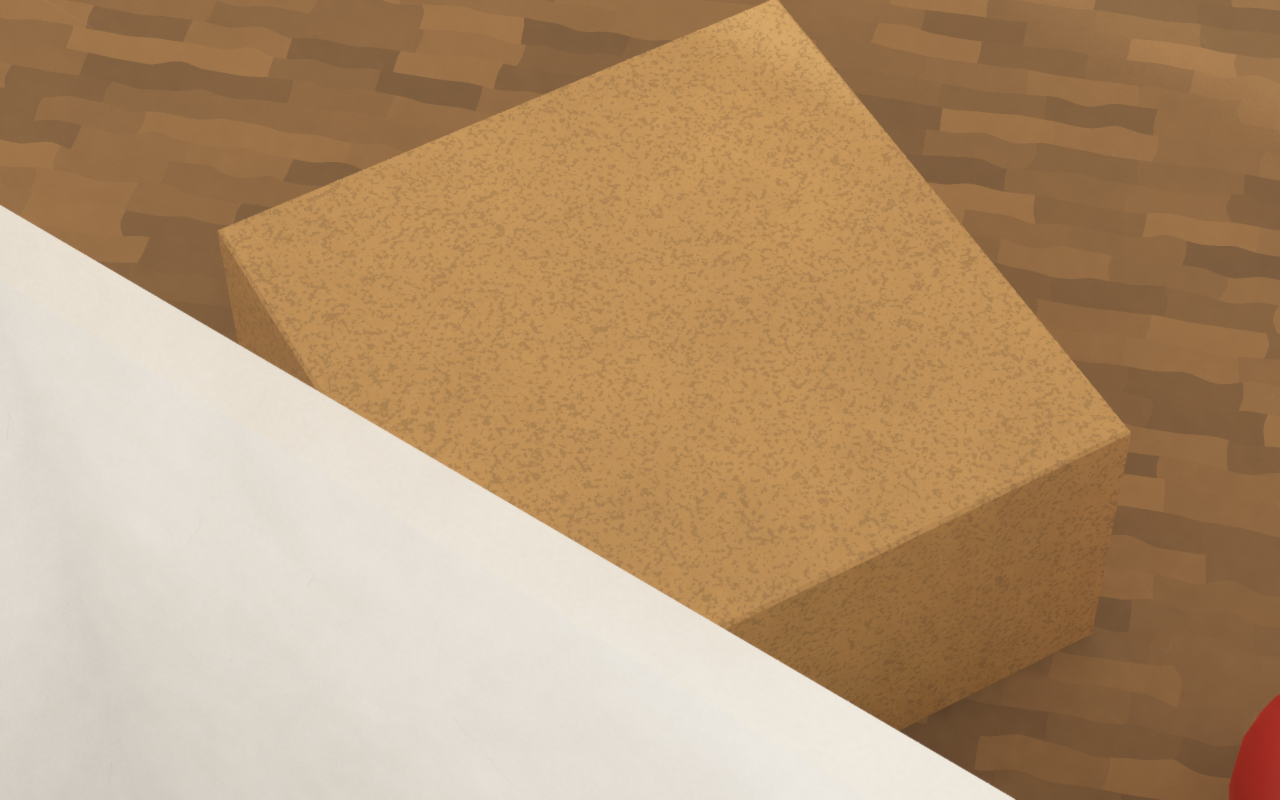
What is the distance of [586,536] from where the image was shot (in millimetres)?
630

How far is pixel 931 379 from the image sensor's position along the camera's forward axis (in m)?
0.653

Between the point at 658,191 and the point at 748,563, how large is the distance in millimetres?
101

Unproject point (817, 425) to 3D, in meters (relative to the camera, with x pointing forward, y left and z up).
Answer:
(0.646, -0.037, -0.005)

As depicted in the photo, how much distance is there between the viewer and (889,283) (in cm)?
66.9

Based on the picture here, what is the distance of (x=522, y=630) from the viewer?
1.519 ft

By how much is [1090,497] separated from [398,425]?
5.81 inches

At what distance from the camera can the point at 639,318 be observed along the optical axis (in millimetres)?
664

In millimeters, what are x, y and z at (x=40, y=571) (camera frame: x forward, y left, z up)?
(549, 107, -31)

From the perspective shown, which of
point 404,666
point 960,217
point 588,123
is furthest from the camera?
point 960,217

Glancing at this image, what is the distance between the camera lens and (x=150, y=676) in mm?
573

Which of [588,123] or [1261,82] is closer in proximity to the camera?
[588,123]

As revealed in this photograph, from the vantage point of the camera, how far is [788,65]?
0.708 meters

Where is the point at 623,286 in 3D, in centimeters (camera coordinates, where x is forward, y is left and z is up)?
(66.9, 0.4, 2.5)

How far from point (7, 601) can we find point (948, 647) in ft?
0.729

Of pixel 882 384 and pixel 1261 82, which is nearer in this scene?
pixel 882 384

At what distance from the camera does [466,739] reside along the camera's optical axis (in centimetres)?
50.4

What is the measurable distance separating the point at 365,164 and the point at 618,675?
36.4 cm

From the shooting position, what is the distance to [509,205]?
68.3cm

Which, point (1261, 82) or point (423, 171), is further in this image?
point (1261, 82)

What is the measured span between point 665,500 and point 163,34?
26.0cm

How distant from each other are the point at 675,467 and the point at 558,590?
0.187m

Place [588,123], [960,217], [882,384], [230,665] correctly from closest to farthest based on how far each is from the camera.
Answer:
[230,665]
[882,384]
[588,123]
[960,217]
